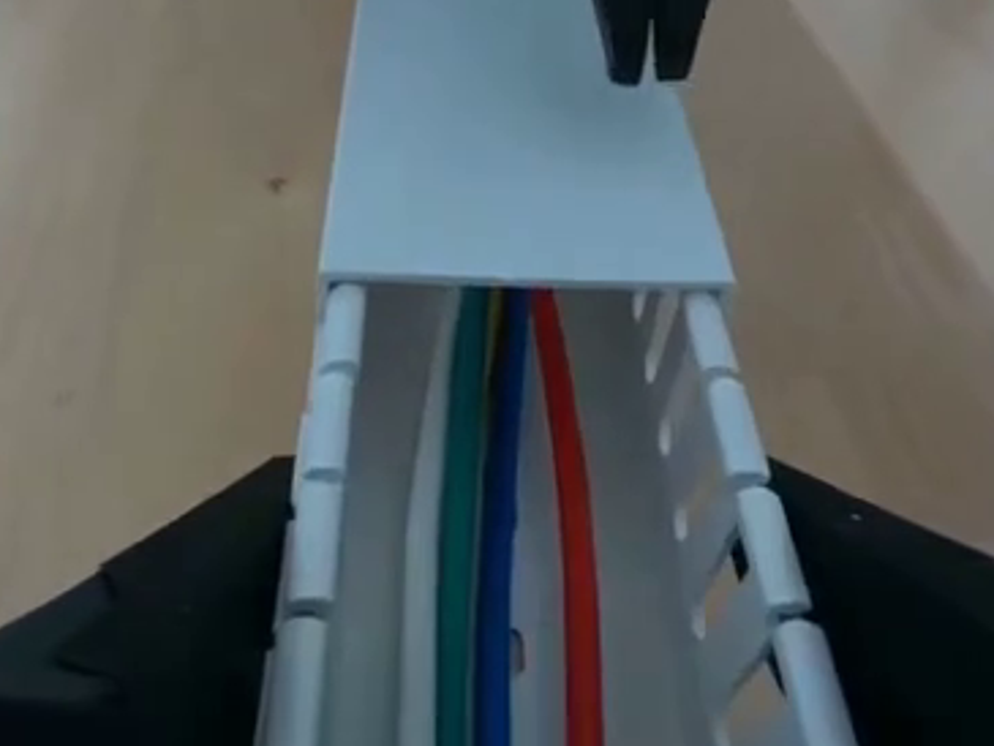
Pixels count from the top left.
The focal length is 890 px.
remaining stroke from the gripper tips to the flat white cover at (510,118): 0.039 metres
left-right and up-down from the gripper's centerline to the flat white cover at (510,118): 0.001 metres left, 0.042 metres up
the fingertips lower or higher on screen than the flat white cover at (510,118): lower
